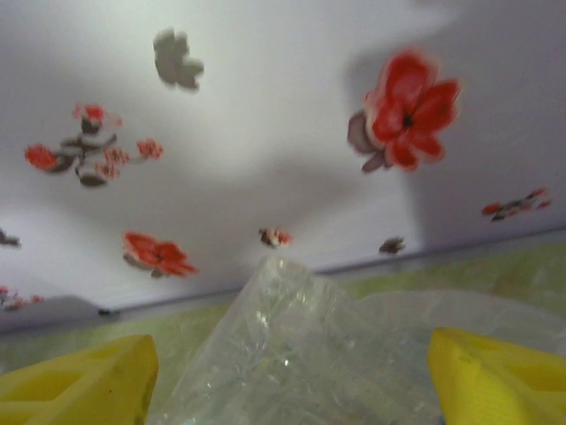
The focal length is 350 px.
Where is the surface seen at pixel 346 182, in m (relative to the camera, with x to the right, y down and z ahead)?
(0.058, -0.029, 0.331)

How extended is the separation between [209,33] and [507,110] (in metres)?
0.23

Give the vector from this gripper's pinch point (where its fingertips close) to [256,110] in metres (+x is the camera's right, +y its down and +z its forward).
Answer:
(-0.024, -0.115, 0.170)

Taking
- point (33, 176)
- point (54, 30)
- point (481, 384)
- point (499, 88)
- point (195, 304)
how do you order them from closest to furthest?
point (481, 384) → point (54, 30) → point (499, 88) → point (33, 176) → point (195, 304)

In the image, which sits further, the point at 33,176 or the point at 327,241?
the point at 327,241

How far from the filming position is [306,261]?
454 mm

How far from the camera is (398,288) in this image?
0.42 metres

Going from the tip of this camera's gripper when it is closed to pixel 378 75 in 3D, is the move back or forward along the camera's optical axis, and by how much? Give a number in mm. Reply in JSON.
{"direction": "forward", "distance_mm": 148}

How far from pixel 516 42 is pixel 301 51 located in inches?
5.54

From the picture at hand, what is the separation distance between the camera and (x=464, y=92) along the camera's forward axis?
0.25m

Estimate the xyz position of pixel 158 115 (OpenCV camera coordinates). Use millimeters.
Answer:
(-98, -75, 265)

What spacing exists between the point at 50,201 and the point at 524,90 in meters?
0.43

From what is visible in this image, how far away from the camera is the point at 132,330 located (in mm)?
533

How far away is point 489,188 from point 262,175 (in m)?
0.23

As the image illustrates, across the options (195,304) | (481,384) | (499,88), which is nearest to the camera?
(481,384)

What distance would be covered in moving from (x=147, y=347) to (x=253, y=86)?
0.20 m

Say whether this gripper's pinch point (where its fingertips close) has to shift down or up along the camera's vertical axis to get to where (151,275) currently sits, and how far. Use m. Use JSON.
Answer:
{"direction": "down", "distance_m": 0.051}

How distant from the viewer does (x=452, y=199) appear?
1.166ft

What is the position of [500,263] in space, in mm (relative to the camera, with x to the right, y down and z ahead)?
(248, 58, 395)

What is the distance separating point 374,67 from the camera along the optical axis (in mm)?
236

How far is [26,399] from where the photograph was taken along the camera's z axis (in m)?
0.07

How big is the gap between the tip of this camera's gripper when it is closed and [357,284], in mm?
367

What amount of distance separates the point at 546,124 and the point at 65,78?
37.0 cm

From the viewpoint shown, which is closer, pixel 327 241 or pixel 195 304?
pixel 327 241

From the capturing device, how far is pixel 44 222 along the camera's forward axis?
375 millimetres

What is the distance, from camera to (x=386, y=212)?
372mm

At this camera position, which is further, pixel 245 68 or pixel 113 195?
pixel 113 195
